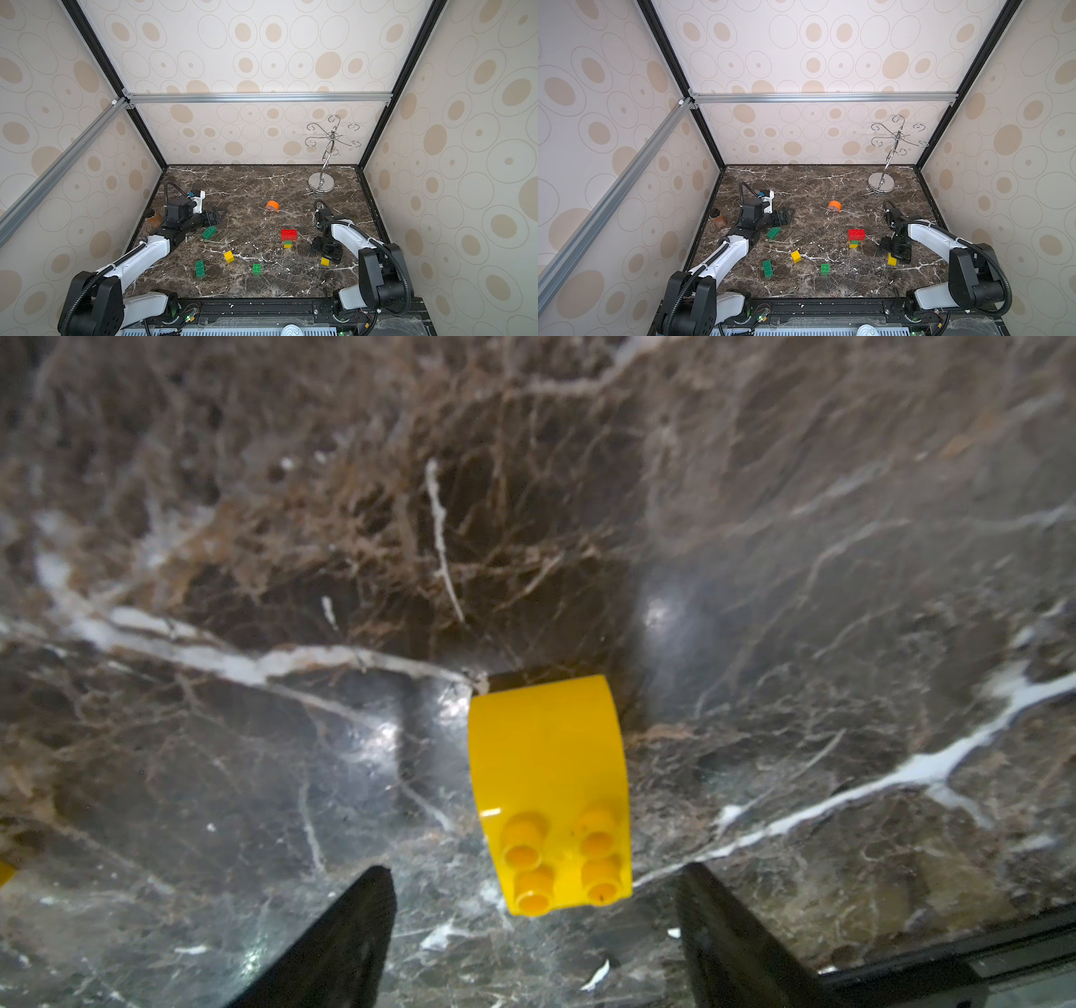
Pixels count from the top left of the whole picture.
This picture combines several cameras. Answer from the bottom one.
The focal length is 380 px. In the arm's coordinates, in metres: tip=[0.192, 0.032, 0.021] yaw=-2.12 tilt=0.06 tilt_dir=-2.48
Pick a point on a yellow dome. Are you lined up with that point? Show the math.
Yellow dome: at (547, 779)
Spot straight below the gripper: (538, 885)
Gap right in the picture ≈ 0.001 m
Gap up in the picture ≈ 0.036 m
Picture right, in the arm's axes = (cos(yaw), sin(yaw)) = (cos(-2.12), sin(-2.12)) = (-0.522, -0.853)
Picture up, in the arm's axes = (-sin(yaw), cos(yaw)) = (0.853, -0.522)
Move = gap right × picture right + gap up × picture up = 0.001 × (-0.522, -0.853) + 0.036 × (0.853, -0.522) = (0.030, -0.020) m
Target = tip + move = (0.192, 0.032) + (0.030, -0.020) = (0.222, 0.012) m
Distance to move = √(0.030² + (-0.020)²) = 0.036 m
Lined up (within 0.02 m)? 0.036 ≥ 0.02, so no
